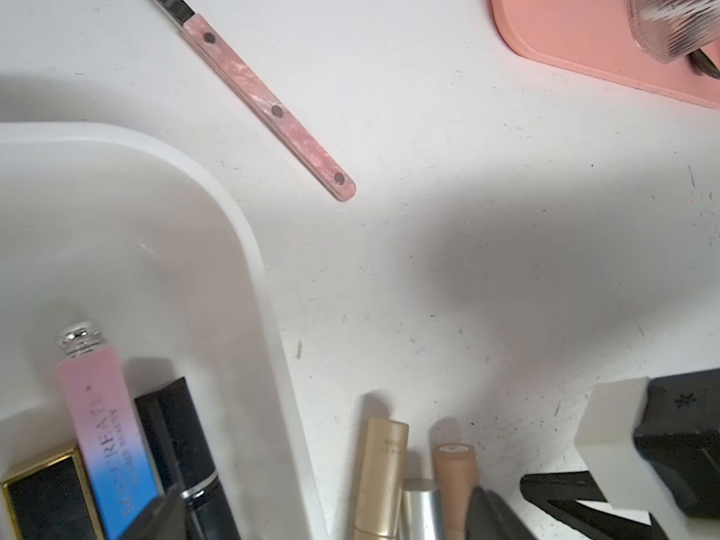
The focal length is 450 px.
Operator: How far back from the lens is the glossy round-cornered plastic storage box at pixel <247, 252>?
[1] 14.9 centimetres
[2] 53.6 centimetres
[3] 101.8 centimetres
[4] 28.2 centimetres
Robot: [1] 14.9 centimetres
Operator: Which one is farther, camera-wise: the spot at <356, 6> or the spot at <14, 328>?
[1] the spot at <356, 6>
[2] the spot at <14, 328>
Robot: [1] the spot at <356, 6>
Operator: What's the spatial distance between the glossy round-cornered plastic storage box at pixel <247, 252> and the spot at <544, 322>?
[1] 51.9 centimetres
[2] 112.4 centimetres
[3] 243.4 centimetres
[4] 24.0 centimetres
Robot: [4] 24.0 centimetres
